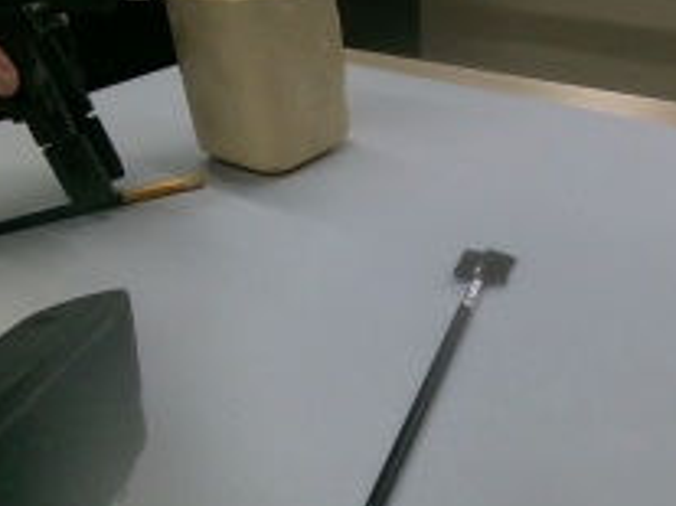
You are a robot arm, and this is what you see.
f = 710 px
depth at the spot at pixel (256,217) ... 41 cm
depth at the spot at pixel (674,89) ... 146 cm
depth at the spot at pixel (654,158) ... 41 cm
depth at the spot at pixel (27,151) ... 54 cm
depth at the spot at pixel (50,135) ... 39 cm
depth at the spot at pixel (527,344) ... 28 cm
